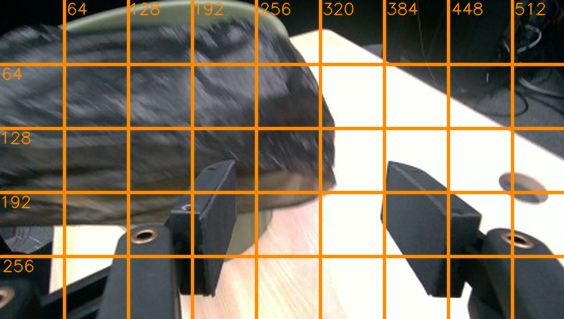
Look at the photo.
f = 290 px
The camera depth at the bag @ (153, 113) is 0.145 m.
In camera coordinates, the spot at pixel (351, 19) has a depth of 1.469 m.
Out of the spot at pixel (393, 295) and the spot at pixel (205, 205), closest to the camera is the spot at pixel (205, 205).
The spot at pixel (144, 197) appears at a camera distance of 0.156 m.
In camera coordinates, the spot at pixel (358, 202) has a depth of 0.343 m.
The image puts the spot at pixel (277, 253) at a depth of 0.304 m.
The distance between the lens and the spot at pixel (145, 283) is 0.051 m.
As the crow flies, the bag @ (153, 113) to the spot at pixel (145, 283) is 0.112 m.
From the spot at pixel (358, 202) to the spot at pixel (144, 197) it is 0.252 m.
